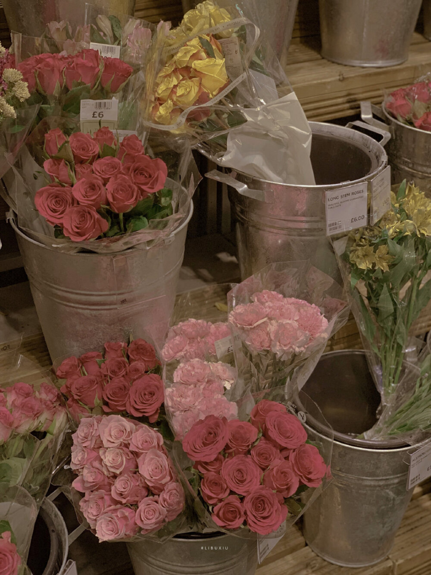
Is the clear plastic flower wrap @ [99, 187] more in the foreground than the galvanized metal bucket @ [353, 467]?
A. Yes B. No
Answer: A
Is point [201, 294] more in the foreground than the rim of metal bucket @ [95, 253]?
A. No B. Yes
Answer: A
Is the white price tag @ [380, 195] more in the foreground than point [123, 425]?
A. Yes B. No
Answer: B
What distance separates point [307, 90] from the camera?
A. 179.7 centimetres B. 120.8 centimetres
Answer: A
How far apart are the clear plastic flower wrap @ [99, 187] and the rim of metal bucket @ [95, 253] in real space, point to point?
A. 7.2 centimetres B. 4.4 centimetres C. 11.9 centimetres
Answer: C
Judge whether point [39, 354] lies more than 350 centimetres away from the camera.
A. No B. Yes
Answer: A
